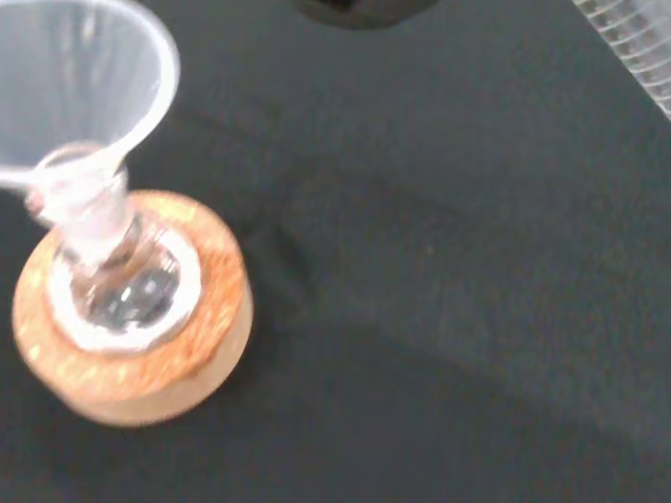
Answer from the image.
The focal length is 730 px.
Input: Please identify which of the surface at x=198, y=78 and the funnel located at x=64, y=80 is nearest the camera.
Output: The funnel located at x=64, y=80.
Input: Find the distance between the surface at x=273, y=458 and the camera. A rough figure will do. Spell it out.
Output: Twenty-six centimetres.
Input: Depth to the surface at x=360, y=310, please. A rough figure will do. Spell it out.
Output: Twenty-nine centimetres.
Input: How far off is the surface at x=540, y=47 from whoever took this picture? A rough figure will do. Spell it out.
Output: Thirty-six centimetres.
Input: Is distance camera to the surface at x=134, y=95 smaller than 25 centimetres?
Output: Yes.
Input: Work out which of the surface at x=629, y=495 and the surface at x=295, y=139 is closer to the camera.
Output: The surface at x=629, y=495.
